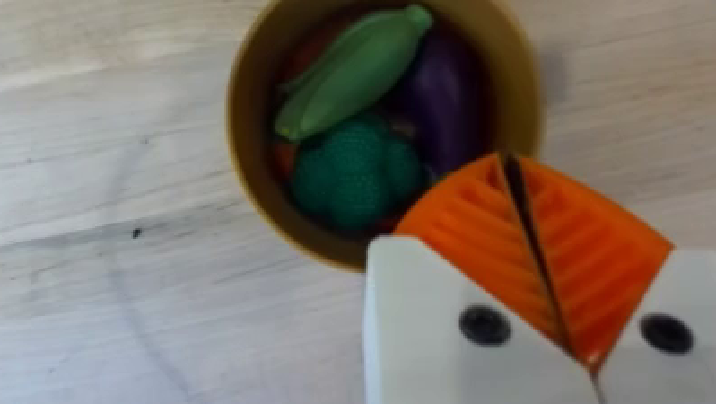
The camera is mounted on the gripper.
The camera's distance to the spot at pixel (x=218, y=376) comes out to 38.9 cm.
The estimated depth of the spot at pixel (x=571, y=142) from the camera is 38.4 cm.
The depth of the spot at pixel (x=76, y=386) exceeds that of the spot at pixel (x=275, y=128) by 6.2 cm.
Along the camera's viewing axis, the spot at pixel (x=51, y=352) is 39.6 cm out.
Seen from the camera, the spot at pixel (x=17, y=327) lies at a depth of 39.8 cm.
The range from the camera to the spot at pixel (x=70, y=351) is 39.5 cm.
